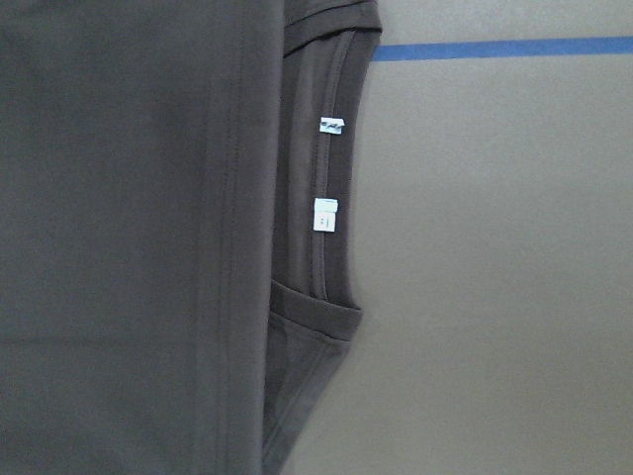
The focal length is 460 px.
(1) Let me know the depth of the point at (305,290).
Solution: The z-distance from the camera to the point at (305,290) is 10.4 inches.
(2) What's the distance between the point at (138,185) and the point at (507,116)?
Solution: The distance from the point at (138,185) to the point at (507,116) is 8.8 inches.
(3) Distance of the point at (156,304) from camera < 8 inches? Yes or no?
Solution: no
